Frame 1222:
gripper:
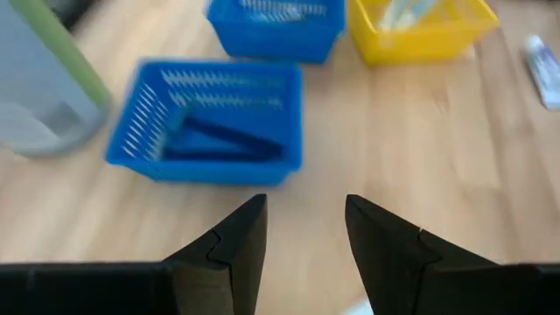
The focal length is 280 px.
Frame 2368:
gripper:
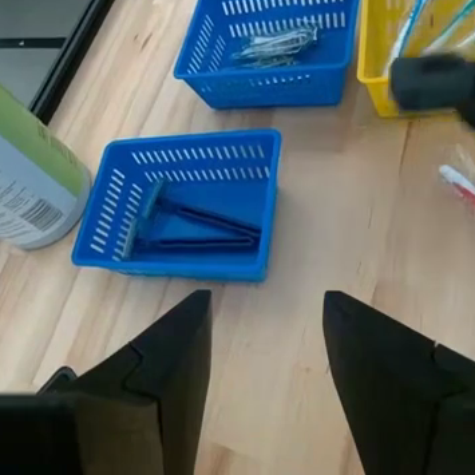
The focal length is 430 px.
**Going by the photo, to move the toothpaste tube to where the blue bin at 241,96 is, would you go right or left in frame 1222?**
left

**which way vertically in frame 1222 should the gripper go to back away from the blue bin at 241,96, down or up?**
down

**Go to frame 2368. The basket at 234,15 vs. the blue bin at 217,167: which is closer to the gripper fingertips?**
the blue bin

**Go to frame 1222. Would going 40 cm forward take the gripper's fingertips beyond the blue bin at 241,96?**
yes

